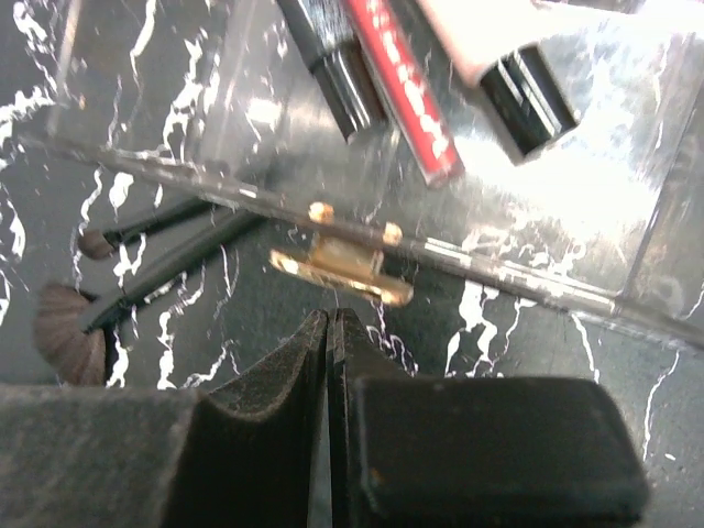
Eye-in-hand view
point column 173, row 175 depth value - 25.5 cm
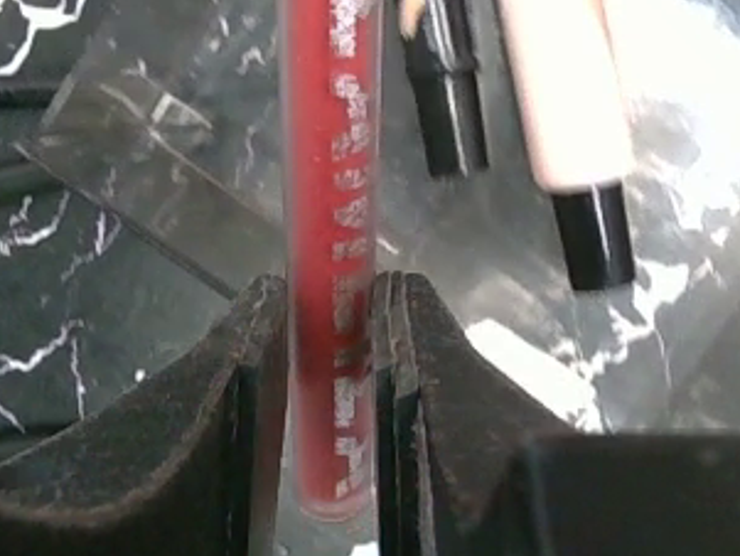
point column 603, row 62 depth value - 22.1 cm
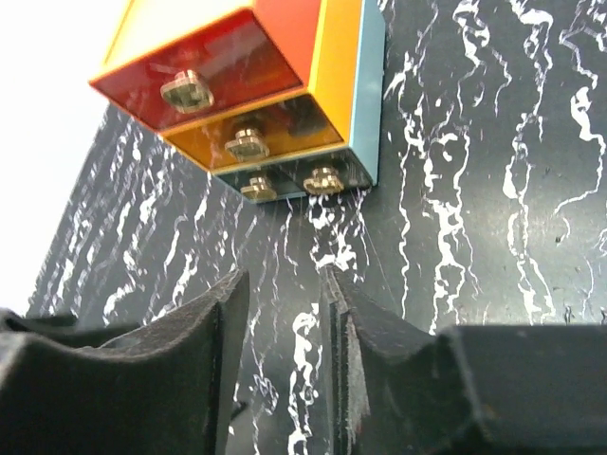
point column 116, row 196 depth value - 63.6 cm
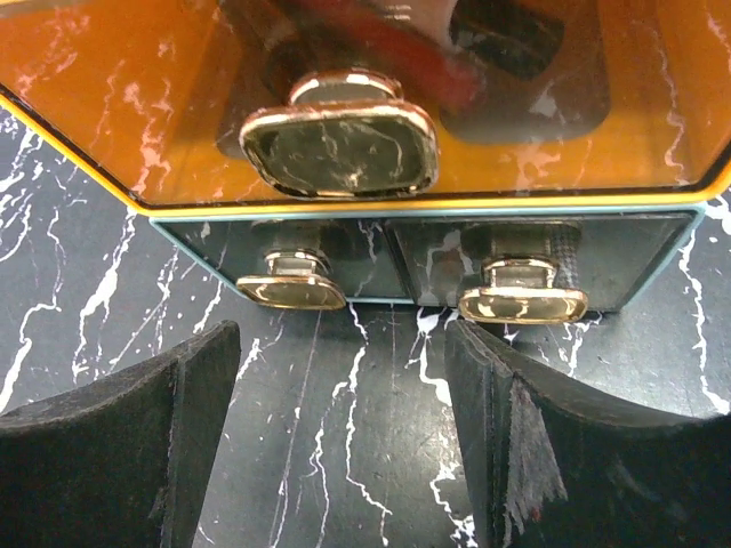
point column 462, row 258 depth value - 14.5 cm
